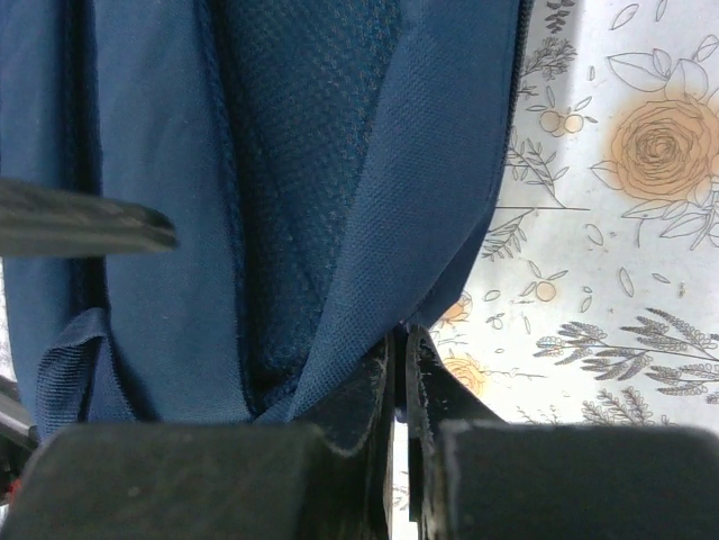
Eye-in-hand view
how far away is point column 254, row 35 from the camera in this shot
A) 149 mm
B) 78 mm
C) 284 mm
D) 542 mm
A
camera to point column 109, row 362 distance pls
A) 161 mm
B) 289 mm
A
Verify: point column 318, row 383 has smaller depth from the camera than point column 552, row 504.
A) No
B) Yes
A
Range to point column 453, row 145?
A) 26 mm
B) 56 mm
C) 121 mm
C
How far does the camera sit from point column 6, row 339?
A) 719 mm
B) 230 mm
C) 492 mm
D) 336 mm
C
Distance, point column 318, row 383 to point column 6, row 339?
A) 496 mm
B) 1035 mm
A
